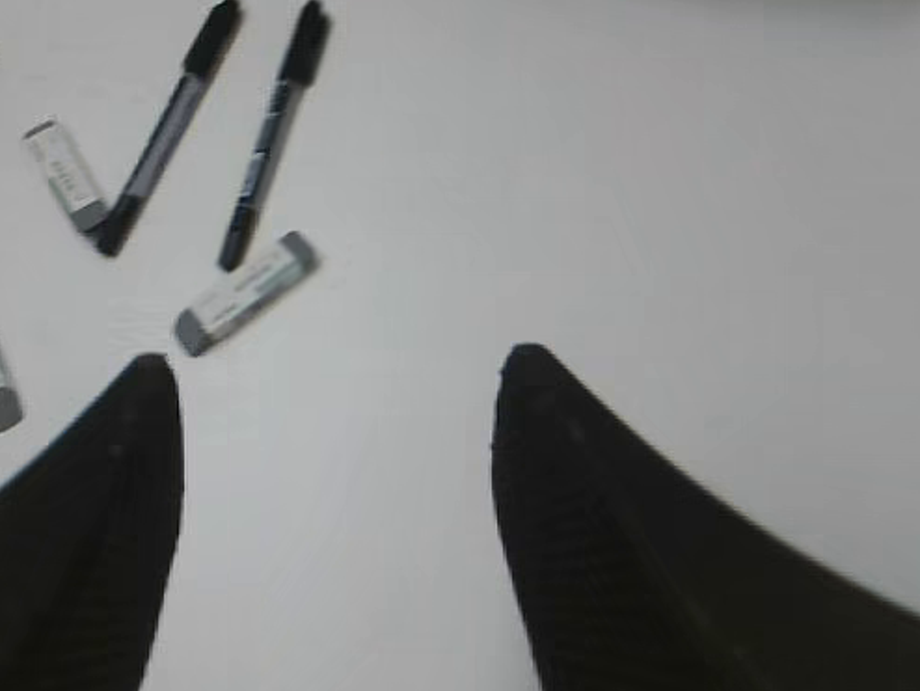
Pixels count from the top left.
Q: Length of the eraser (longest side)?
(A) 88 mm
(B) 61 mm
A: B
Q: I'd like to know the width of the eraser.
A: 19 mm
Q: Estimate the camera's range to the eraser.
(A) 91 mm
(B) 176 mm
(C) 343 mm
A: C
